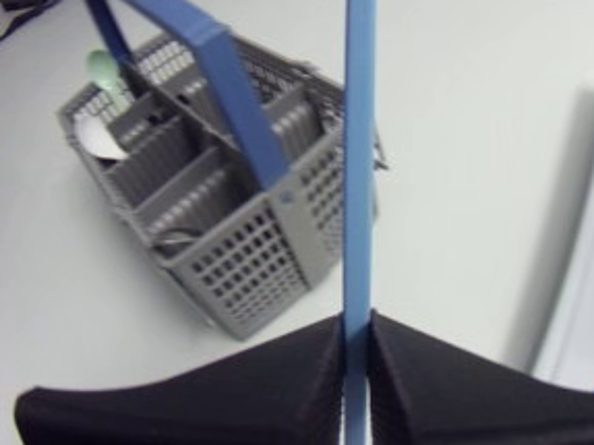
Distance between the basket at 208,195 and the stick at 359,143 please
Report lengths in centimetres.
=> 21 cm
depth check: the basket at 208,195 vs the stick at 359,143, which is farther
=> The basket
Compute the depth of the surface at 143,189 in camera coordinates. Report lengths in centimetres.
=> 32 cm
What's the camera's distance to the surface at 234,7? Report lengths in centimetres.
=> 62 cm
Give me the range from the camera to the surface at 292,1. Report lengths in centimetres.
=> 59 cm
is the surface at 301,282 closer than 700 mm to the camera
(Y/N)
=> Y
